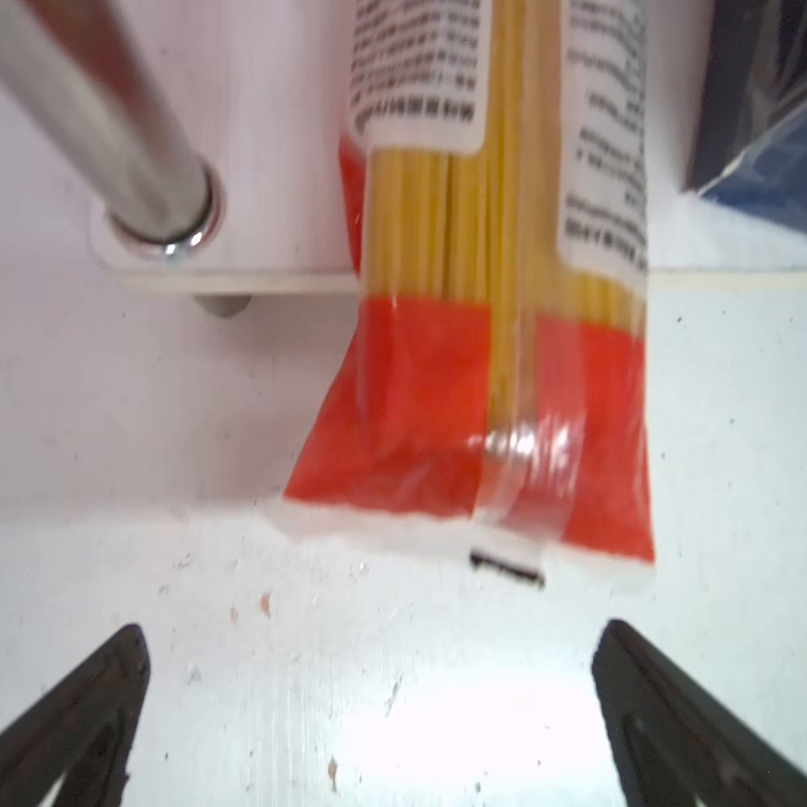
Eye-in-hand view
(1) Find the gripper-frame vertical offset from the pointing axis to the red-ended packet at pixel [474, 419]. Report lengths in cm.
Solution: up by 4.3 cm
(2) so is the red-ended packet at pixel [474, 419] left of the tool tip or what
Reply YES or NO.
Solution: NO
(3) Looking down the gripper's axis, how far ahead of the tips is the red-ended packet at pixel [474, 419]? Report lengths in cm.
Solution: about 1.8 cm
